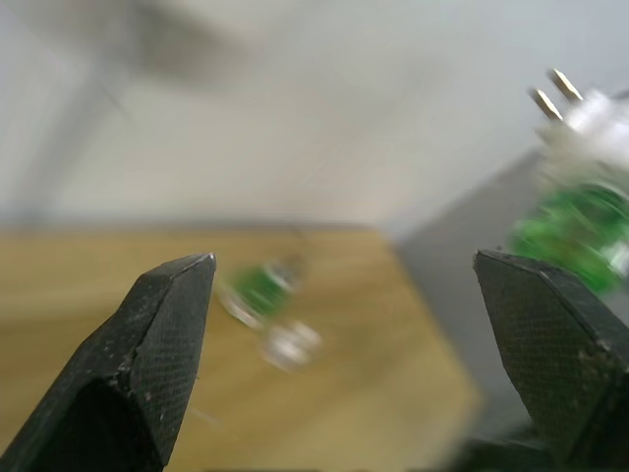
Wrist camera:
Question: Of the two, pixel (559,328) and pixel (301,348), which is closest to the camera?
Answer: Pixel (559,328) is the nearer one.

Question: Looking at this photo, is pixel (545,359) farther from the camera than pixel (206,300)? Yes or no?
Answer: no

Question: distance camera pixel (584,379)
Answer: 0.061 meters or so.

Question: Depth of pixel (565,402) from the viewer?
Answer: 0.065 meters, roughly.

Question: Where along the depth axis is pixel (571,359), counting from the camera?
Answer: I'd estimate 0.064 meters.

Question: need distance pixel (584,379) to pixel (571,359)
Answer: Roughly 0.004 meters.

